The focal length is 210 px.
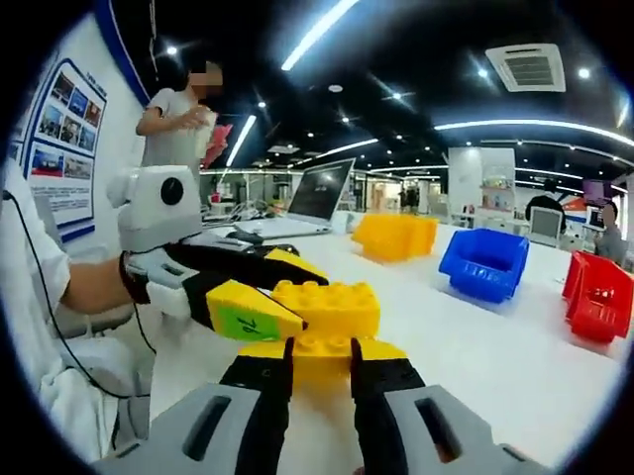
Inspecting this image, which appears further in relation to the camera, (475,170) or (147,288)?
(475,170)

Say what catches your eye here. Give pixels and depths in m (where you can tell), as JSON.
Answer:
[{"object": "open laptop", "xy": [316, 200], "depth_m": 0.755}, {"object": "standing person", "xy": [183, 108]}]

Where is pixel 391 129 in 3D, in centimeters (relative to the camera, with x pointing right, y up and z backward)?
(156.2, 244.8, -397.8)

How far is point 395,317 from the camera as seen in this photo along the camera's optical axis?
0.640ft

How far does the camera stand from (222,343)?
0.476ft

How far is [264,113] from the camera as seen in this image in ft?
11.689

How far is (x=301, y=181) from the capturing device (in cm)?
92.7

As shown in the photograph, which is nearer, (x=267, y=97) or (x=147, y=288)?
(x=147, y=288)

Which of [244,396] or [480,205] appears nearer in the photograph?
[244,396]

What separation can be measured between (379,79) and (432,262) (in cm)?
315.8

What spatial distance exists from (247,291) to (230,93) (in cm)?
392.0

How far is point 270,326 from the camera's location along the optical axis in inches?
3.59

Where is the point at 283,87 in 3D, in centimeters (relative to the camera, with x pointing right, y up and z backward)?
(-60.4, 246.0, -268.5)

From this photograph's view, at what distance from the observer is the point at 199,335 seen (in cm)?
14.9

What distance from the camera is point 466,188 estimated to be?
372.7 centimetres

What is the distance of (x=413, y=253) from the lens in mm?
400

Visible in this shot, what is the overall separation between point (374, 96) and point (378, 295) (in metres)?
3.669

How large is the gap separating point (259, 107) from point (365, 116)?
2.085m
